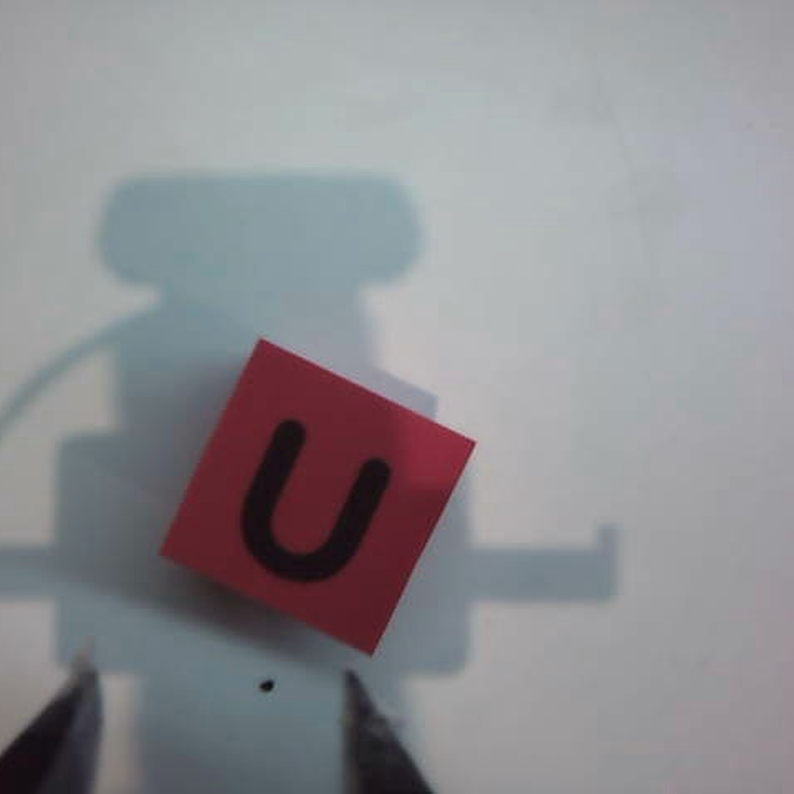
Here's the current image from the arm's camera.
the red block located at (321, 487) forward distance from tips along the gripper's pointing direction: 60 mm.
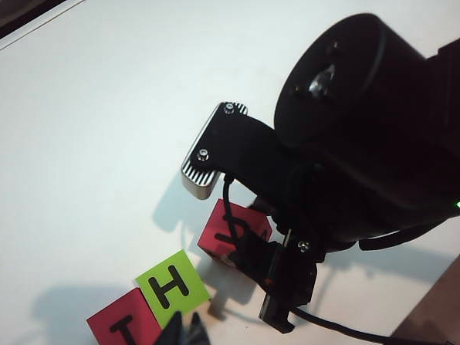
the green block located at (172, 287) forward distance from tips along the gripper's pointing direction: 169 mm.
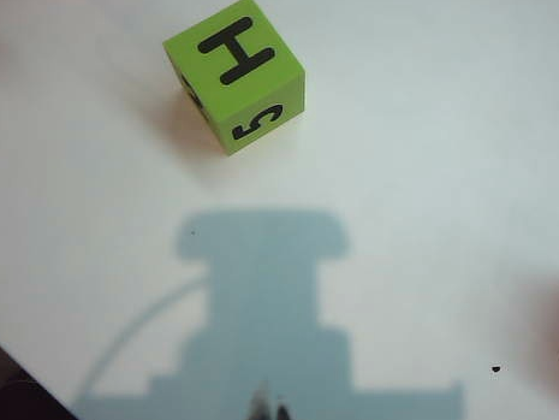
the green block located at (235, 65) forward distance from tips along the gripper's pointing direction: 201 mm.
